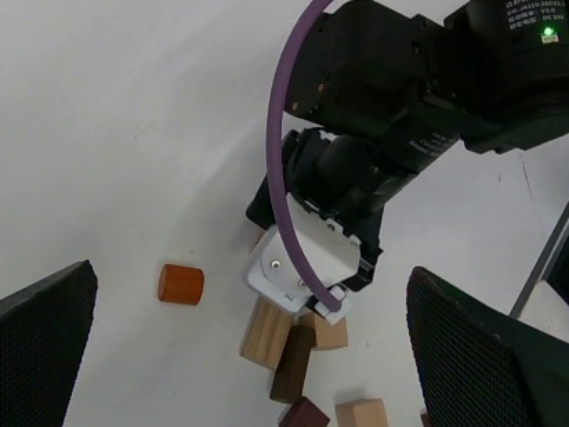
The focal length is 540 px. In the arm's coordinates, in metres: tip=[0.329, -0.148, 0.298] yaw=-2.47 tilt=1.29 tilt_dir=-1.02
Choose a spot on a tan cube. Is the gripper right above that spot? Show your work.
Tan cube: pixel (361, 420)
Going straight down, the gripper lands at: (118, 368)
Error right in the picture: about 0.192 m
Error up in the picture: about -0.034 m
Picture right, in the arm's axes = (cos(yaw), sin(yaw)) = (cos(-2.47), sin(-2.47)) = (-0.783, -0.622)
Picture up, in the arm's axes = (-sin(yaw), cos(yaw)) = (0.622, -0.783)
Move = error right * picture right + error up * picture up = 0.192 * (-0.783, -0.622) + (-0.034) * (0.622, -0.783) = (-0.171, -0.093) m
Target = tip + move = (0.329, -0.148) + (-0.171, -0.093) = (0.158, -0.241) m
Distance to move = sqrt((-0.171)^2 + (-0.093)^2) = 0.195 m
Lined up (within 0.02 m)? 0.195 >= 0.02, so no
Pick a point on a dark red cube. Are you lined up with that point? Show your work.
Dark red cube: pixel (303, 422)
Going straight down, the gripper lands at: (118, 368)
Error right in the picture: about 0.146 m
Error up in the picture: about -0.035 m
Picture right, in the arm's axes = (cos(yaw), sin(yaw)) = (cos(-2.47), sin(-2.47)) = (-0.783, -0.622)
Picture up, in the arm's axes = (-sin(yaw), cos(yaw)) = (0.622, -0.783)
Move = error right * picture right + error up * picture up = 0.146 * (-0.783, -0.622) + (-0.035) * (0.622, -0.783) = (-0.136, -0.063) m
Target = tip + move = (0.329, -0.148) + (-0.136, -0.063) = (0.193, -0.211) m
Distance to move = sqrt((-0.136)^2 + (-0.063)^2) = 0.150 m
Lined up (within 0.02 m)? 0.150 >= 0.02, so no
